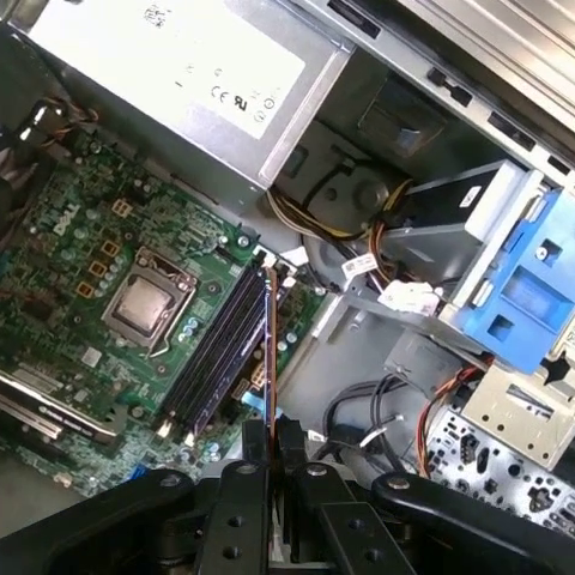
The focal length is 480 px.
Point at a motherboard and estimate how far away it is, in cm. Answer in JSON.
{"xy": [116, 312], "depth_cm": 36.0}
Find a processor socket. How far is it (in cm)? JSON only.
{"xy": [145, 308], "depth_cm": 36.1}
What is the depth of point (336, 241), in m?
0.37
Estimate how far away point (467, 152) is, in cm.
25.4
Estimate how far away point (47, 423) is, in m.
0.35
